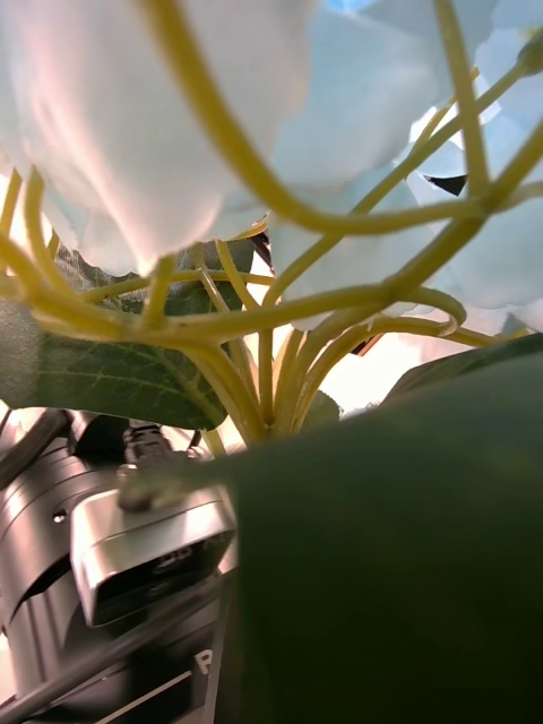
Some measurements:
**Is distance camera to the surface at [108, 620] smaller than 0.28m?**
yep

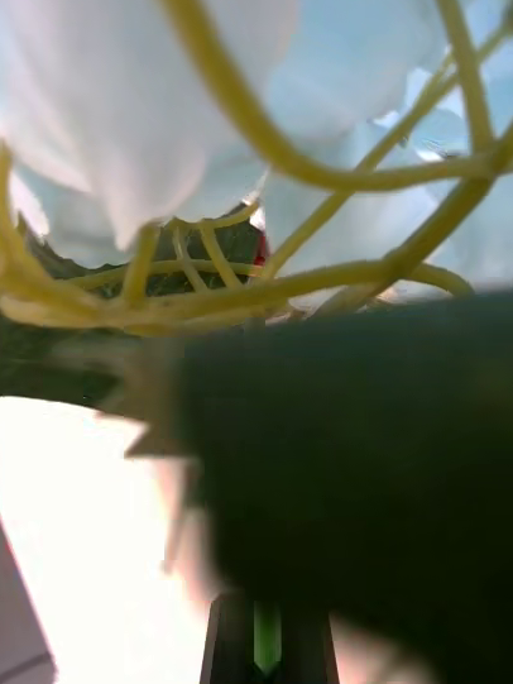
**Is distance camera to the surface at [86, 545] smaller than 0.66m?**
yep

